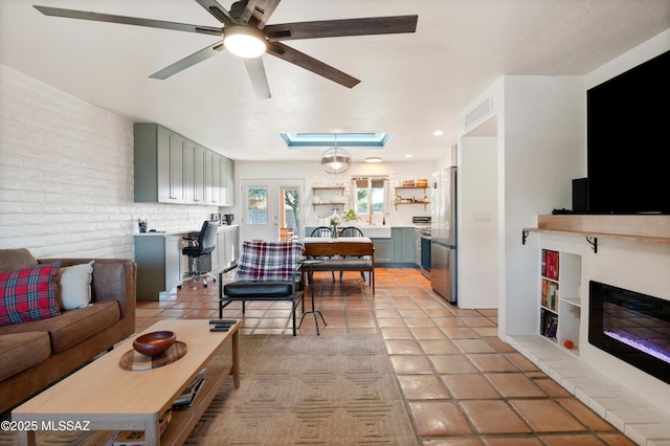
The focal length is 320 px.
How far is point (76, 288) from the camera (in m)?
2.473
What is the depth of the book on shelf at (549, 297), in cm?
282.6
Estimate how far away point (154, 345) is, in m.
1.638
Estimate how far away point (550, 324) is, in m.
2.840
